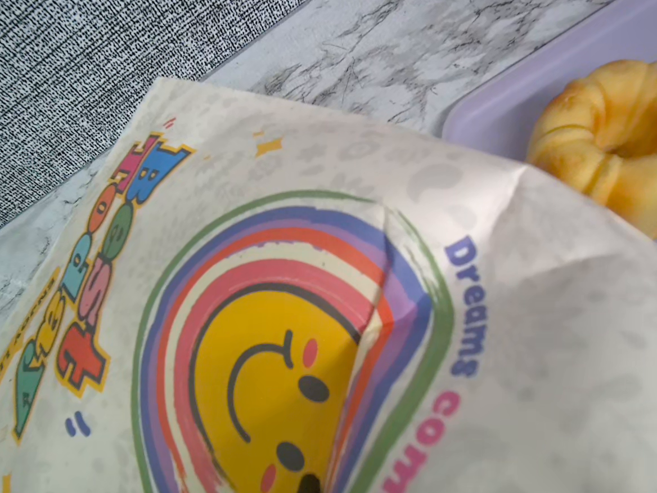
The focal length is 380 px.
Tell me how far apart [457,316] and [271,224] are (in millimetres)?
54

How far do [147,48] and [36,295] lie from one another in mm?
310

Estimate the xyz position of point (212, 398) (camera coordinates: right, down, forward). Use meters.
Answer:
(-0.032, 0.039, 0.098)

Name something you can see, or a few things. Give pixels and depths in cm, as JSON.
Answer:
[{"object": "paper bag", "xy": [66, 491], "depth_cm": 11.3}]

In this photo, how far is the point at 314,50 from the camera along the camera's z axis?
348mm

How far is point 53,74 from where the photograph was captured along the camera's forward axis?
1.248 ft

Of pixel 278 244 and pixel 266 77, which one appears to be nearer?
pixel 278 244

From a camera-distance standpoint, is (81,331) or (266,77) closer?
(81,331)

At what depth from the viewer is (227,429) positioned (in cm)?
9.3

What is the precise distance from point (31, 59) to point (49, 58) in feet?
0.050

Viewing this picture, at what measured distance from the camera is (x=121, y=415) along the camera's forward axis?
4.44 inches

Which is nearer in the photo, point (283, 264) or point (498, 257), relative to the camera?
point (498, 257)

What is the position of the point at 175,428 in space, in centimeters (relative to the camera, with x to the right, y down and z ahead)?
(-4.3, 4.8, 10.1)

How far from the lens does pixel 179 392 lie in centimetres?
10.3

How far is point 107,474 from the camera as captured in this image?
0.355ft

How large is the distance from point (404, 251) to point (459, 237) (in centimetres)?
1.2

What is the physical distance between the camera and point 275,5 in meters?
0.404

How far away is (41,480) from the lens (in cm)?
12.0
